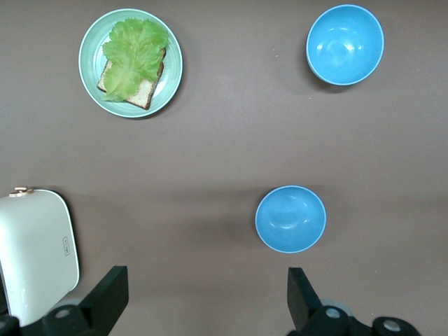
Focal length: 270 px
Which side of the photo is the white toaster on, left or right?

left

Suppose the green plate at (92, 61) gets bumped leftward in the photo. Does that move it toward the centre?

no

